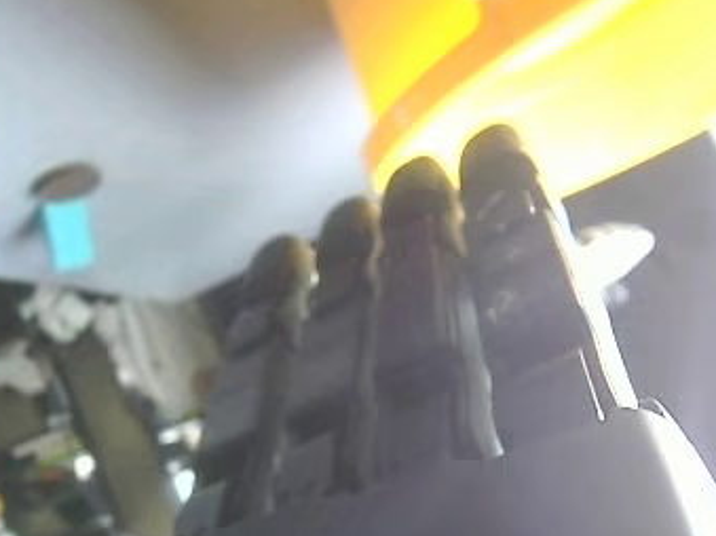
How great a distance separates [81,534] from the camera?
2387 mm

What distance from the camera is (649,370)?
89.4cm

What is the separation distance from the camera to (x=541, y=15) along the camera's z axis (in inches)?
7.02

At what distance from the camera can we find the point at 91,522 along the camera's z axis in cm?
239.1

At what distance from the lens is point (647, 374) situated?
2.940ft

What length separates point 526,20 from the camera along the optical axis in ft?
0.590
